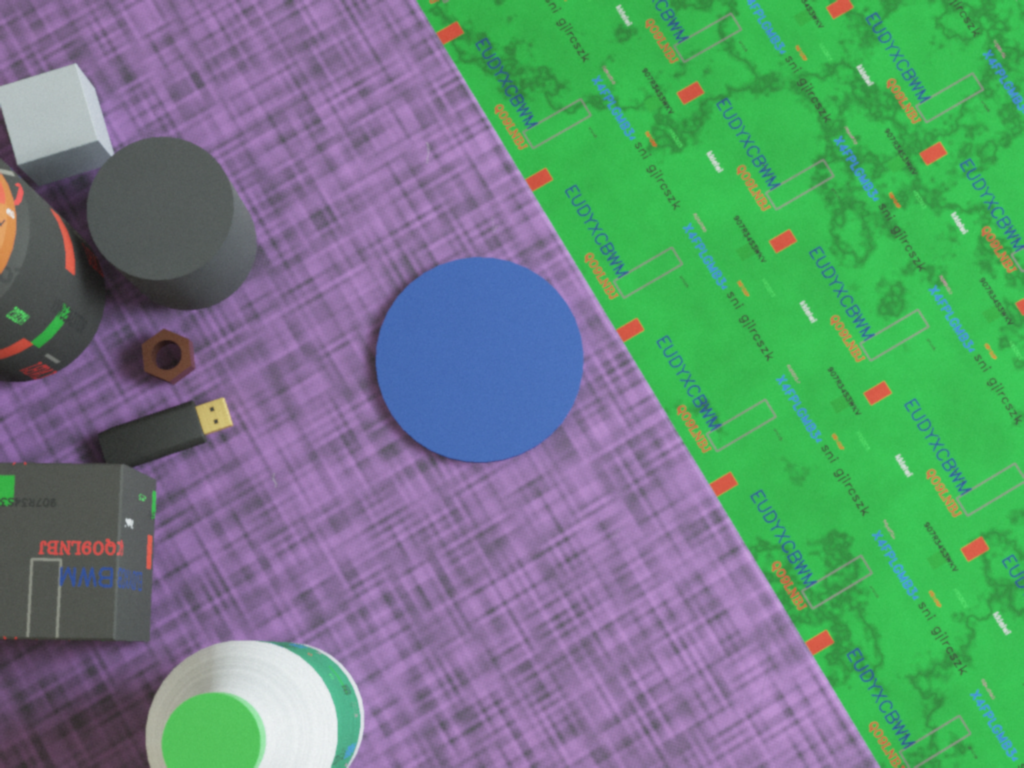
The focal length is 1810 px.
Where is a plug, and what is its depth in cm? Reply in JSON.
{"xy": [163, 432], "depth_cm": 73.7}
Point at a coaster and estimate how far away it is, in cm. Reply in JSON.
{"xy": [479, 360], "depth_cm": 74.5}
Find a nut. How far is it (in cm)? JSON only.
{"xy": [157, 345], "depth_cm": 74.3}
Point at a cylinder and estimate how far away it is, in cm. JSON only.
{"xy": [172, 223], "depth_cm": 69.4}
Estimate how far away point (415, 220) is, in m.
0.76
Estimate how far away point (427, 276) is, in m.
0.75
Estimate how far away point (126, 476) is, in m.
0.68
